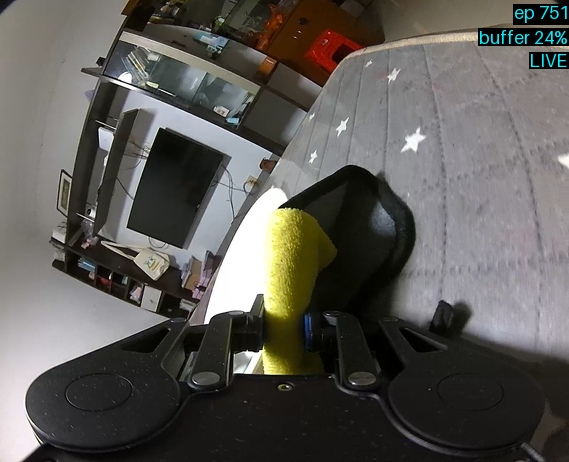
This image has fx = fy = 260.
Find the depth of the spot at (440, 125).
The camera sees the spot at (440, 125) at a depth of 139 millimeters.
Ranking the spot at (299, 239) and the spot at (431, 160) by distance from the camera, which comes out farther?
Comparing the spot at (431, 160) and the spot at (299, 239), the more distant object is the spot at (431, 160).
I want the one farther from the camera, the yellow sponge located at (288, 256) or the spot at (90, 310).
From the camera's viewpoint, the farther of the yellow sponge located at (288, 256) and the spot at (90, 310) is the spot at (90, 310).
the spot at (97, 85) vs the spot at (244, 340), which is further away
Of the spot at (97, 85) and the spot at (244, 340), the one with the larger depth is the spot at (97, 85).
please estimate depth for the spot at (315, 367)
The spot at (315, 367) has a depth from the camera of 98 millimeters.
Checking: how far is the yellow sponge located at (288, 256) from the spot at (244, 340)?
The segment joining the yellow sponge located at (288, 256) and the spot at (244, 340) has a length of 38 millimeters.
